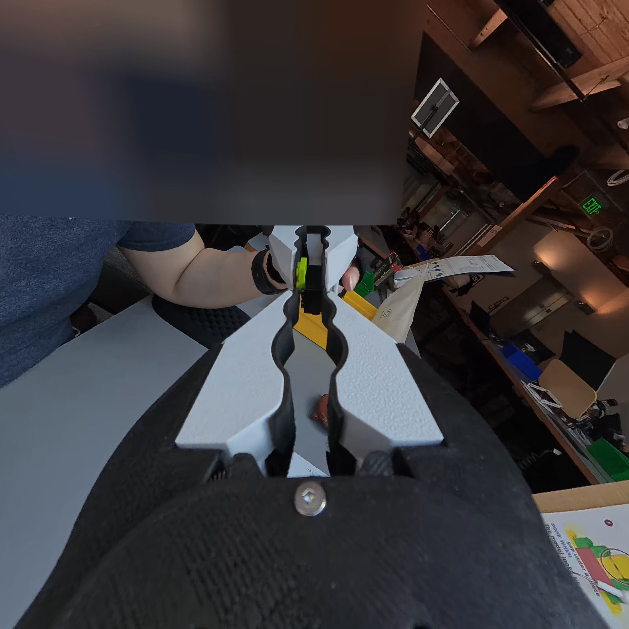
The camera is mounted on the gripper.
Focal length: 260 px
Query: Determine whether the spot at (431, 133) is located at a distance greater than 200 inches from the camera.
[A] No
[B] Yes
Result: [A]
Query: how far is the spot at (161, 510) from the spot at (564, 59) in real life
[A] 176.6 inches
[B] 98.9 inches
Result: [A]
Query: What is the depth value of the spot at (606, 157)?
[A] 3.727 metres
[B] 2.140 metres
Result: [A]
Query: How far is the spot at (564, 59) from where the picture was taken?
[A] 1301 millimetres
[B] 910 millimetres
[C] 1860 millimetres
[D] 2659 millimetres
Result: [D]
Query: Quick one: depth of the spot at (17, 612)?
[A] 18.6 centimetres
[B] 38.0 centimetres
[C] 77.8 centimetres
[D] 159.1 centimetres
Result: [A]
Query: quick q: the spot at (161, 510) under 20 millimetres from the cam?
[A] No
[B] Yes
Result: [A]
